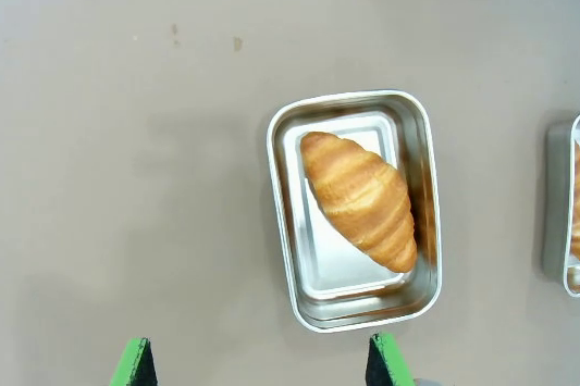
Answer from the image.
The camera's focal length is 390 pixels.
Q: the croissant located at (360, 193), width
(in inches) Format: JSON
A: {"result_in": 2.7}
